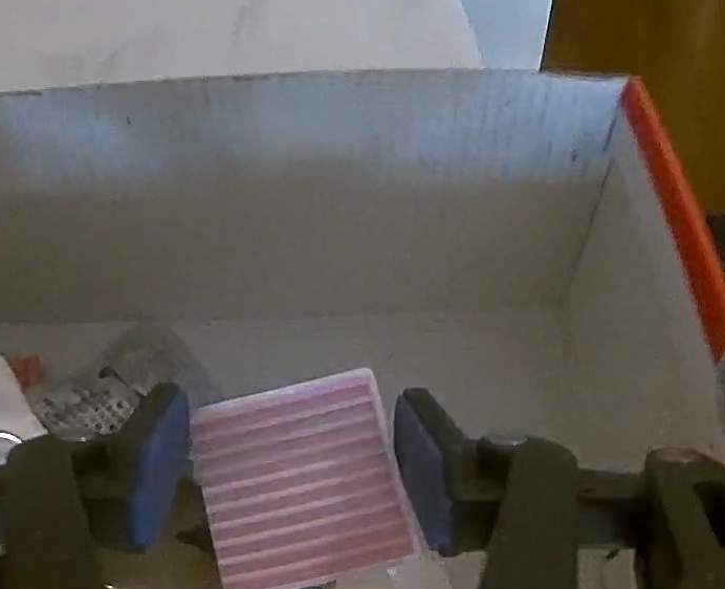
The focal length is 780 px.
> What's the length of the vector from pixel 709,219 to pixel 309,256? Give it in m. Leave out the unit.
0.404
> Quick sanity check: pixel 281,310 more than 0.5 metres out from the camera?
no
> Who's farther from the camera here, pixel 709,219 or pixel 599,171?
pixel 709,219
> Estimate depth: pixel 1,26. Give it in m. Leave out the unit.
0.395
